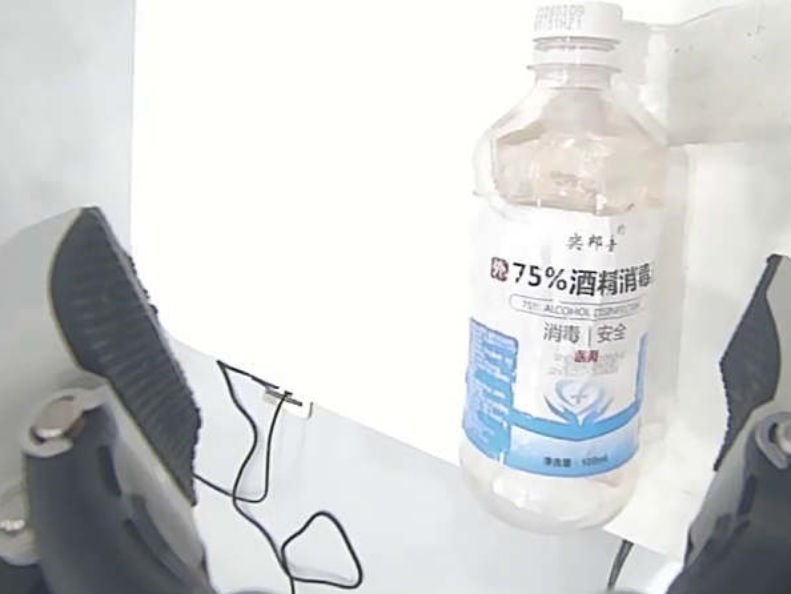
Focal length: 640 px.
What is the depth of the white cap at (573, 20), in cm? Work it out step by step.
True size ≈ 2.7 cm
Endpoints: (535, 20), (621, 22)
Apparent size = √((621 - 535)² + (22 - 20)²) = 86 px
Depth = focal length × true size / apparent size = 640 × 2.7 / 86 = 20.1 cm
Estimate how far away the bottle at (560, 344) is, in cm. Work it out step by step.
True size ≈ 17.4 cm
Endpoints: (551, 531), (577, 2)
Apparent size = √((577 - 551)² + (531 - 2)²) = 530 px
Depth = focal length × true size / apparent size = 640 × 17.4 / 530 = 21.0 cm
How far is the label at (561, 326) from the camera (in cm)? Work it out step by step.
True size ≈ 8.9 cm
Endpoints: (554, 475), (567, 211)
Apparent size = √((567 - 554)² + (475 - 211)²) = 264 px
Depth = focal length × true size / apparent size = 640 × 8.9 / 264 = 21.6 cm
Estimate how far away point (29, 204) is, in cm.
135.5
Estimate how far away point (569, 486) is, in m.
0.21
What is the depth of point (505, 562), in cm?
104.8
